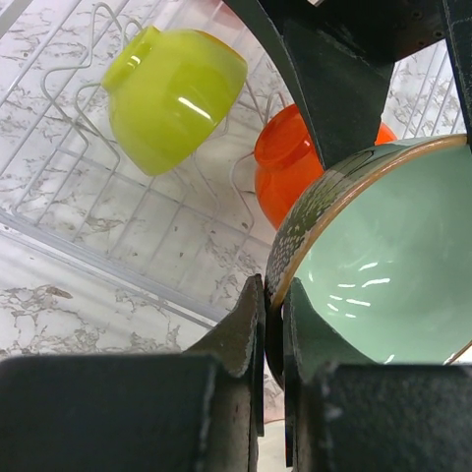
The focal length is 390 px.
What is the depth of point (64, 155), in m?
0.329
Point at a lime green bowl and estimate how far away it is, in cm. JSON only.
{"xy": [173, 84], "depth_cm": 24.2}
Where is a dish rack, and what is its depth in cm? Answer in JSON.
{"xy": [178, 238], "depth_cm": 32.8}
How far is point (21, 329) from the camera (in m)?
0.292
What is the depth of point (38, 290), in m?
0.301
